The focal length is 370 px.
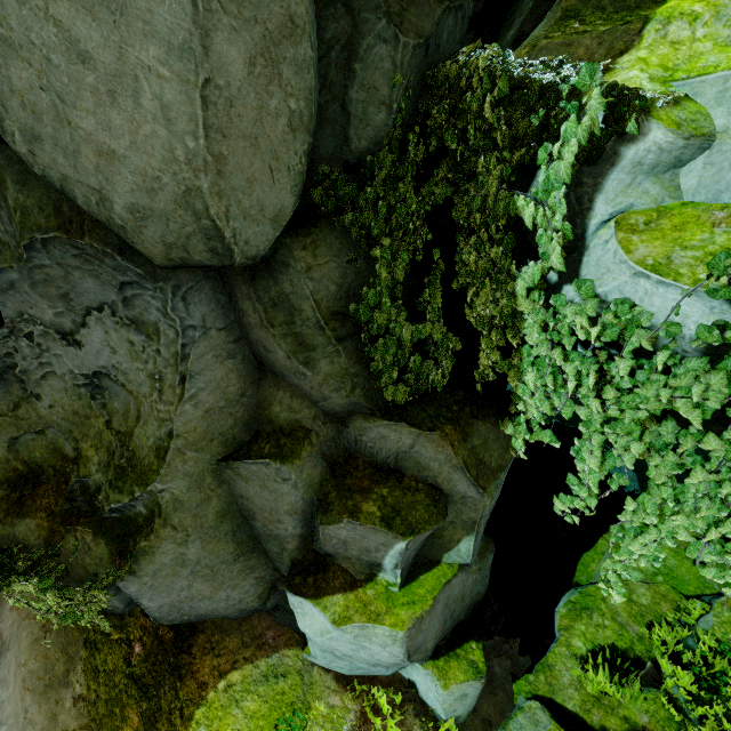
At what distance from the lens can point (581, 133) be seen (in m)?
2.98

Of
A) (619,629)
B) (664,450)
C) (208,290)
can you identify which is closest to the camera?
(664,450)

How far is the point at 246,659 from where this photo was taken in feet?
18.9

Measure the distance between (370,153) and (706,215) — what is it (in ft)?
10.7

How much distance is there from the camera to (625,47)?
3410 millimetres

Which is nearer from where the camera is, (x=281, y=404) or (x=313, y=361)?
(x=313, y=361)

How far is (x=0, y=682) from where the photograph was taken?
6254 millimetres

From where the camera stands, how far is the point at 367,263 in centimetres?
495

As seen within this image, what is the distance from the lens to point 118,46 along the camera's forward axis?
2.54 metres

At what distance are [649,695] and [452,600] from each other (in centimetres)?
404

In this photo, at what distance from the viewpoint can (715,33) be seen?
10.6 feet

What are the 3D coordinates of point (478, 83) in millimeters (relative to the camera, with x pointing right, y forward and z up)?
(1129, 3668, 2825)

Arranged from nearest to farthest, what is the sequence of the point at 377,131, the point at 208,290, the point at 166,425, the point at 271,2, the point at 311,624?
1. the point at 271,2
2. the point at 377,131
3. the point at 208,290
4. the point at 166,425
5. the point at 311,624

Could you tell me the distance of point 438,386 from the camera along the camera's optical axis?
5.47 metres

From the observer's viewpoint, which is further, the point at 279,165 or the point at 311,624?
the point at 311,624

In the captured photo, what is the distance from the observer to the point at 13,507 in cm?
490

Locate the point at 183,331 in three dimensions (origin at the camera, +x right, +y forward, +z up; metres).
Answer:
(-2.27, 4.55, 0.42)

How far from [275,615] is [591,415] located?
580cm

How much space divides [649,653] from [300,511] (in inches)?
292

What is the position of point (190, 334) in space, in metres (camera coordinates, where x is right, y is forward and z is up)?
(-2.21, 4.61, 0.40)

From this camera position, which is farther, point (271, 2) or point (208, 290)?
point (208, 290)

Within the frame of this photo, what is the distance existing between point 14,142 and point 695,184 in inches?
225

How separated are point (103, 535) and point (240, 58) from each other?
5.77 metres
